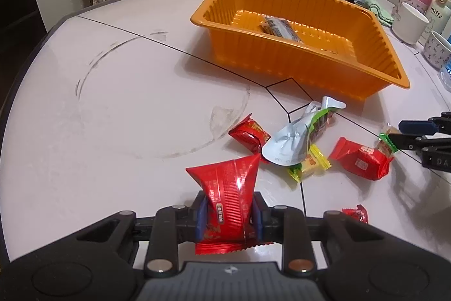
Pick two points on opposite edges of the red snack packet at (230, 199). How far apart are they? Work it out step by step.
Physical size: about 5.2 cm
Edge pixels: (223, 161), (240, 242)
Apparent size = sqrt((240 - 223)^2 + (242 - 161)^2) = 83 px
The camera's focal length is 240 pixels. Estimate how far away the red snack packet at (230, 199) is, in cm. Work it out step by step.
Distance = focal length * physical size / apparent size = 240 * 5.2 / 83 = 15.0 cm
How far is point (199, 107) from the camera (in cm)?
25.9
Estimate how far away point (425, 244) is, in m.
0.191
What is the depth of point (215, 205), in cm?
13.8
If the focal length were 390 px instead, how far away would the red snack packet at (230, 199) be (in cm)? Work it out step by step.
Distance = focal length * physical size / apparent size = 390 * 5.2 / 83 = 24.4 cm
